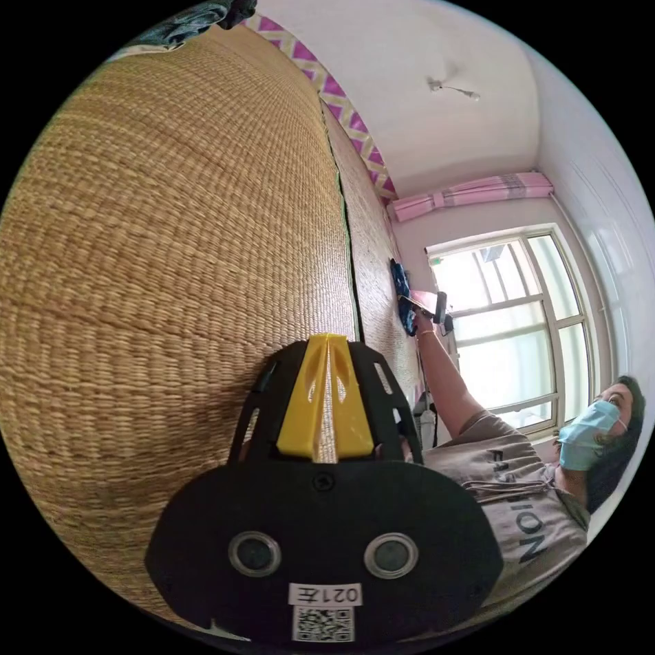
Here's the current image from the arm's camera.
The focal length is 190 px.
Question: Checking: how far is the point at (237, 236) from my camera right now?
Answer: 12 cm

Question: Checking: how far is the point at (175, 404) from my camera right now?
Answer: 7 cm

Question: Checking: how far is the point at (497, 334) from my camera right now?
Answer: 142 cm

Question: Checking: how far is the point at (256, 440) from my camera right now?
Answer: 6 cm

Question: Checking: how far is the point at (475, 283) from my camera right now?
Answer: 159 cm

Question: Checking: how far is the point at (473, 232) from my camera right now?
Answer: 149 cm

